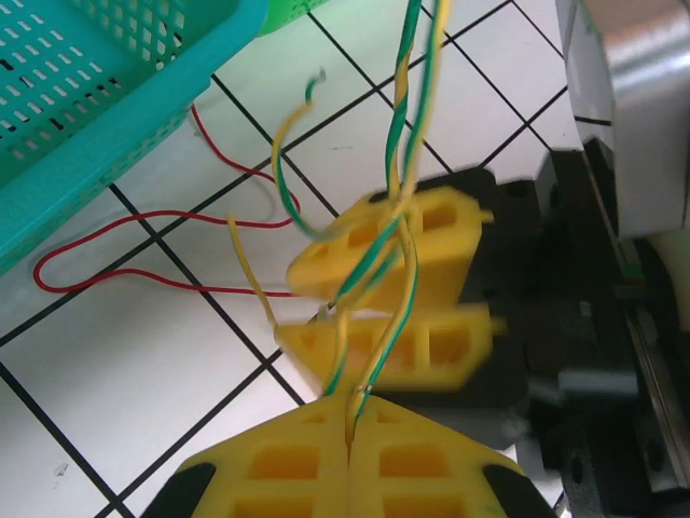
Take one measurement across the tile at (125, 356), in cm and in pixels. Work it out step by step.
Actual size ≈ 9.4 cm
Edges: (75, 298), (188, 428)
Size in the image = sqrt((188 - 75)^2 + (428 - 298)^2) = 172 px
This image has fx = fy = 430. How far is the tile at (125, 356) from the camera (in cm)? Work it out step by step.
Depth = focal length * actual size / size in the image = 430 * 9.4 / 172 = 23.5 cm
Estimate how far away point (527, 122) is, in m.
0.373
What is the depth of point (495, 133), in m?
0.357
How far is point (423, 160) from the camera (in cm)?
32.7
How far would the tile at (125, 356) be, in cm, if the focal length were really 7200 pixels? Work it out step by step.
Depth = focal length * actual size / size in the image = 7200 * 9.4 / 172 = 393.5 cm
